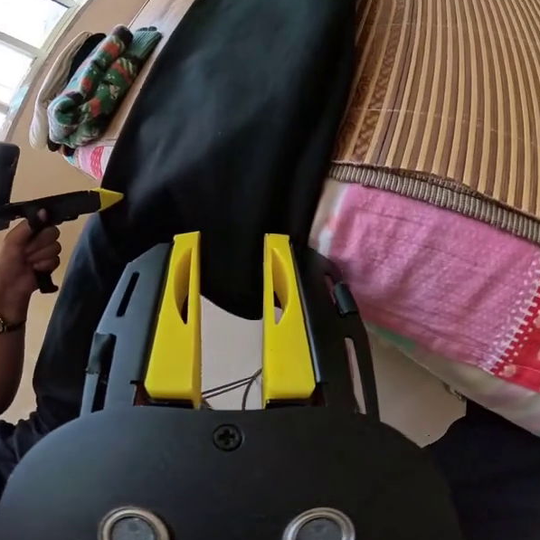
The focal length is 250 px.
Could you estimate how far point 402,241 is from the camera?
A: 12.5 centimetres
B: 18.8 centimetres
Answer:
A: 12.5 centimetres
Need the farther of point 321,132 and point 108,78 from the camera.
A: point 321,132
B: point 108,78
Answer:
B: point 108,78
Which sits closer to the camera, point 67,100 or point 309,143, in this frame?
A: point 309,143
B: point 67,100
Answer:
A: point 309,143
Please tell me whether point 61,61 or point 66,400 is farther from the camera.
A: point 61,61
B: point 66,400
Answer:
A: point 61,61
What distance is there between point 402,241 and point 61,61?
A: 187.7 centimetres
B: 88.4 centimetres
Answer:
B: 88.4 centimetres
